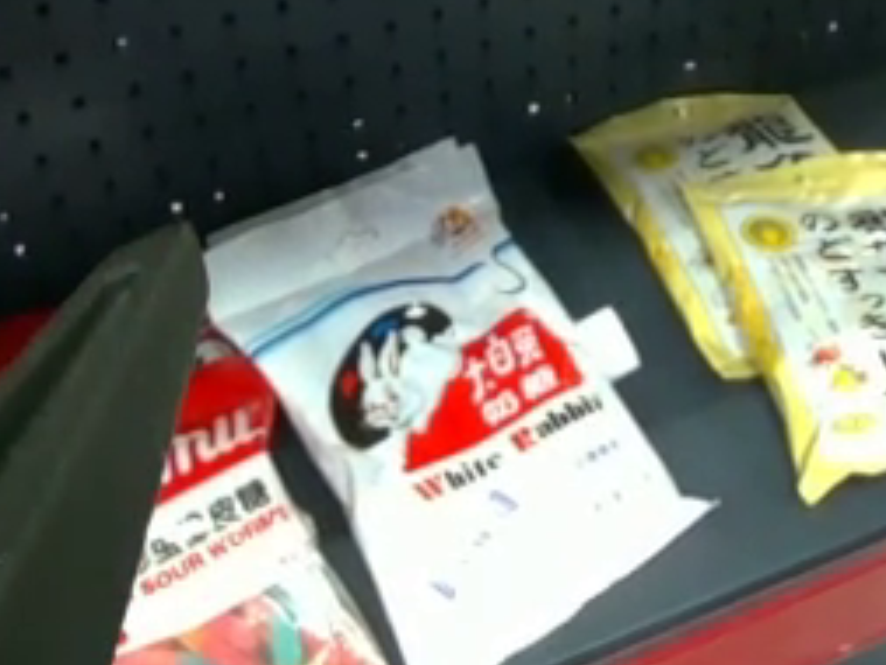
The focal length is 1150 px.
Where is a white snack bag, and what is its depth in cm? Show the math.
Position in the image: (383, 302)
Edge pixels: (303, 203), (571, 613)
Size in the image = sqrt((571 - 303)^2 + (613 - 203)^2) = 490 px
Physical size: about 21.5 cm
Distance = focal length * physical size / size in the image = 1150 * 21.5 / 490 = 50.5 cm
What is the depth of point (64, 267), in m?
0.567
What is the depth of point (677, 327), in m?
0.557
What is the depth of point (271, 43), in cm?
53.9
